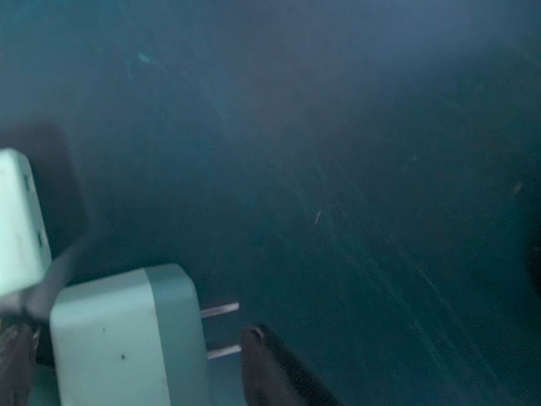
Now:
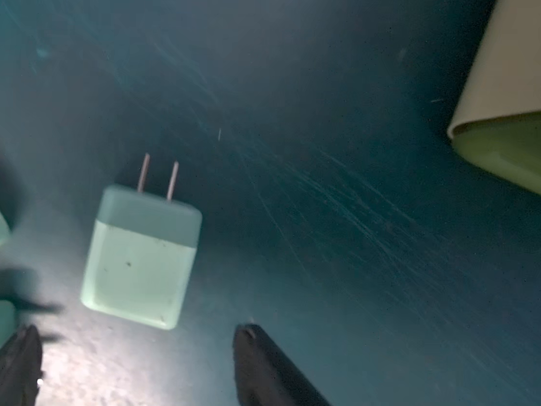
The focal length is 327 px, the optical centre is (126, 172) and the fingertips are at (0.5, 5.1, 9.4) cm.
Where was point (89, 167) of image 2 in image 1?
[163, 207]
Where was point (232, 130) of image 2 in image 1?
[331, 216]
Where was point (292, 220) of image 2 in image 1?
[372, 338]
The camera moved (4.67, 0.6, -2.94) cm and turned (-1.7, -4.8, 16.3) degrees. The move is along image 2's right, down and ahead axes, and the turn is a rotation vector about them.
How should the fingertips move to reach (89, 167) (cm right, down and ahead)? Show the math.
Match in image 1: (163, 207)
Lens distortion: small
With the camera's turn undone = (163, 207) rotated by (1.7, 4.8, -16.3) degrees = (198, 182)
Disparity in x = 198 − 89 = 109 px
Pixels from centre = 198 − 126 = 72 px
Depth = (focal length × move right − pixels from centre × move ahead) ÷ disparity = (327 × 4.67 − 72 × (-2.94)) ÷ 109 = (1527.09 − (-211.68)) ÷ 109 = 1738.77 ÷ 109 = 16.0 cm
Right of the camera = (x − centre x) × depth ÷ focal length = (89 − 126) × 16.0 ÷ 327 = -1.8 cm
Down from the camera = (y − centre y) × depth ÷ focal length = (167 − 172) × 16.0 ÷ 327 = -0.2 cm
Offset = (right, down, depth) − fingertips = (-1.8, -0.2, 16.0) − (0.5, 5.1, 9.4) = (-2.3, -5.3, 6.6) cm
Between the fingers? no
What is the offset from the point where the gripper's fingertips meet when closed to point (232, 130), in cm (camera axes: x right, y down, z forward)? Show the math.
Match in image 1: (331, 216)
Lens distortion: small
With the camera's turn undone = (331, 216) rotated by (1.7, 4.8, -16.3) degrees = (374, 142)
Disparity in x = 374 − 232 = 142 px
Pixels from centre = 374 − 126 = 248 px
Depth = (focal length × move right − pixels from centre × move ahead) ÷ disparity = (327 × 4.67 − 248 × (-2.94)) ÷ 142 = (1527.09 − (-729.12)) ÷ 142 = 2256.21 ÷ 142 = 15.9 cm
Right of the camera ≈ 5.1 cm
Down from the camera ≈ -1.9 cm
Offset = (right, down, depth) − fingertips = (5.1, -1.9, 15.9) − (0.5, 5.1, 9.4) = (4.6, -7.0, 6.5) cm
Between the fingers? no
